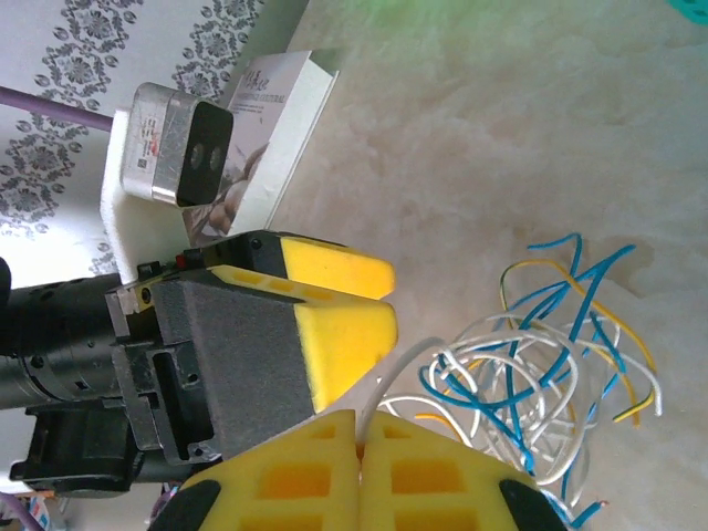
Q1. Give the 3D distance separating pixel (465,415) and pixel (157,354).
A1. 0.174 metres

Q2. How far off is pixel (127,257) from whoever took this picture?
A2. 0.162 metres

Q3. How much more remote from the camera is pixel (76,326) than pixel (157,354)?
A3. 0.034 metres

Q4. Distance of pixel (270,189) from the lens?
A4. 0.466 metres

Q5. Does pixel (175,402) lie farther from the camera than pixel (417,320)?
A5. No

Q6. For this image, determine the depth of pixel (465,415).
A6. 0.245 metres

